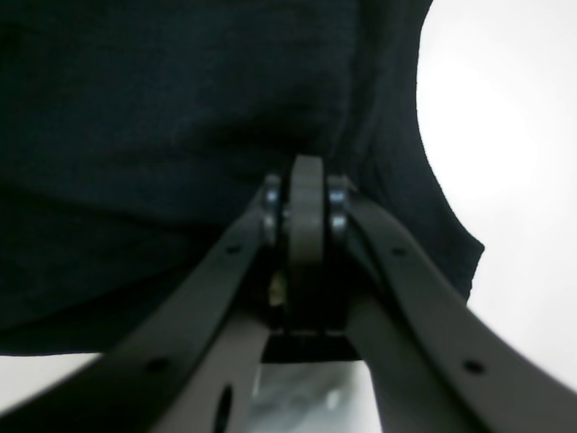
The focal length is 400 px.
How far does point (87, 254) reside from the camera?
169 millimetres

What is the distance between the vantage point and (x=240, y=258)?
0.087m

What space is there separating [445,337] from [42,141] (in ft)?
0.551

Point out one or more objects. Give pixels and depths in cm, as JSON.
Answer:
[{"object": "cloth", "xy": [137, 104], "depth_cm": 16.7}]

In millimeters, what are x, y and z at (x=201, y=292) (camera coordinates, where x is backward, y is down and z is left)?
(-76, 14, 16)

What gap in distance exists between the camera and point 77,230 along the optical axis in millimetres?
168

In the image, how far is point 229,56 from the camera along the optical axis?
0.547 feet

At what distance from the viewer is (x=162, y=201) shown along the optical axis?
16.7cm

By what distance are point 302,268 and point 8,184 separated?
135 millimetres

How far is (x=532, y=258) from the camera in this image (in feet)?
0.663

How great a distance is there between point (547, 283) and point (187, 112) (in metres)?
0.197

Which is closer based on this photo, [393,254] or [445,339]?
[445,339]

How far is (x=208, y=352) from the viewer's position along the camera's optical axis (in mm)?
62

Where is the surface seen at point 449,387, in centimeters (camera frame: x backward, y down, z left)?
(-5.3, 2.3, -2.2)

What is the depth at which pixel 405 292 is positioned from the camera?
73 mm

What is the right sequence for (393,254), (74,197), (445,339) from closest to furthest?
(445,339) < (393,254) < (74,197)

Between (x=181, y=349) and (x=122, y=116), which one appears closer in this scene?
(x=181, y=349)

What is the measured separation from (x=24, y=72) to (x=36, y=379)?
129 mm
